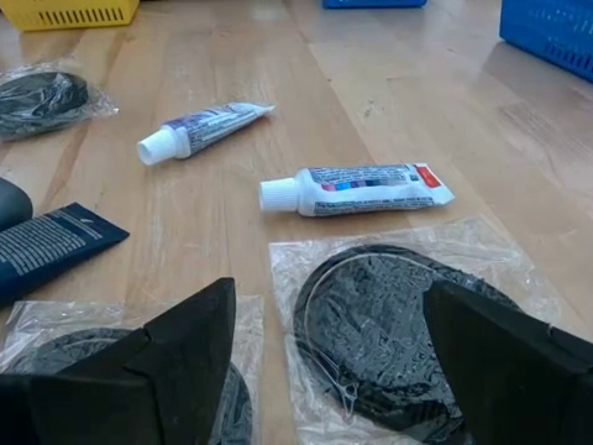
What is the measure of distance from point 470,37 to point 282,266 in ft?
1.203

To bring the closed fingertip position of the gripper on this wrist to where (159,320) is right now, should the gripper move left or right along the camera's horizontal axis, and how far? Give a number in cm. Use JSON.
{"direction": "left", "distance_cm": 3.5}

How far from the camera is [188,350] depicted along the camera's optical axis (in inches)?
2.78

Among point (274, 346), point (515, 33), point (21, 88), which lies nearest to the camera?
point (274, 346)

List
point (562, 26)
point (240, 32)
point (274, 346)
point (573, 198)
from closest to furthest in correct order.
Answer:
1. point (274, 346)
2. point (573, 198)
3. point (562, 26)
4. point (240, 32)

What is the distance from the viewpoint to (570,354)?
6.5cm

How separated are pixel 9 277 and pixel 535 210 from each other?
257 mm

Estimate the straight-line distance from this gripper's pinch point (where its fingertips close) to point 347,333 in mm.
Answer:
55

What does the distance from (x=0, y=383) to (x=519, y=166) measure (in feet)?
0.898

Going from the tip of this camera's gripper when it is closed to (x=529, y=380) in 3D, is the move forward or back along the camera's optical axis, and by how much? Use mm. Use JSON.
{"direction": "back", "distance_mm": 42}

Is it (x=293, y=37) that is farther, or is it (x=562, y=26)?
(x=293, y=37)

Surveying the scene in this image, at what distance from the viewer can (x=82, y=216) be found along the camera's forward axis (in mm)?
205

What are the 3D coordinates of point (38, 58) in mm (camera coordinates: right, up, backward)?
(-254, 161, -390)

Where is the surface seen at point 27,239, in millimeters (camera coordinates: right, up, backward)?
(-123, -8, -181)

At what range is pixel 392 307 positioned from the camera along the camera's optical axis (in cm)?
16.4

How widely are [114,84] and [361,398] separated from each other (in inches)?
12.85

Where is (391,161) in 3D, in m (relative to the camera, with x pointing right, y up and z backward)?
(0.059, 0.038, -0.254)

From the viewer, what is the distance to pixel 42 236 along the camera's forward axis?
0.605 feet

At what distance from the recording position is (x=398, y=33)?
431 mm

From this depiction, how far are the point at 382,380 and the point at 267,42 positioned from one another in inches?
14.52

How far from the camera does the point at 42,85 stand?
0.307 metres

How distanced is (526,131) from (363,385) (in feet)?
0.745

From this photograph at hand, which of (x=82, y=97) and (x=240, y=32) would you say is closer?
(x=82, y=97)

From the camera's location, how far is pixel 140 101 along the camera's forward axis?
1.042 ft

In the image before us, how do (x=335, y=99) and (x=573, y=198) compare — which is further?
(x=335, y=99)

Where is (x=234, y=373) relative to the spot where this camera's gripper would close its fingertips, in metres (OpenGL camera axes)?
(-0.032, -0.036, -0.039)

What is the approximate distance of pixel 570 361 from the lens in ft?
0.205
